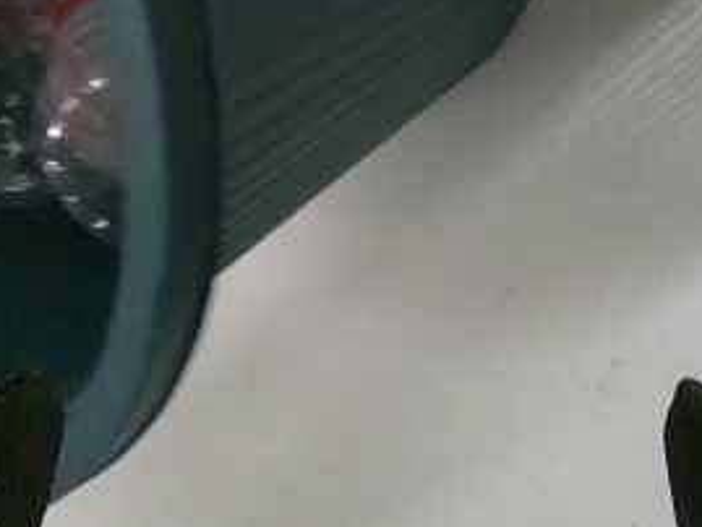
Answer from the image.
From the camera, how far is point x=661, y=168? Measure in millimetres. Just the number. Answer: 368
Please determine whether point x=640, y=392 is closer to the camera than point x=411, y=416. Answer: Yes.
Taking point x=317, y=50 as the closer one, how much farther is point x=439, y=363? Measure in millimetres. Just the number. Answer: 244
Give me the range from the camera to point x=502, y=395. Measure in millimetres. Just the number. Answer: 447
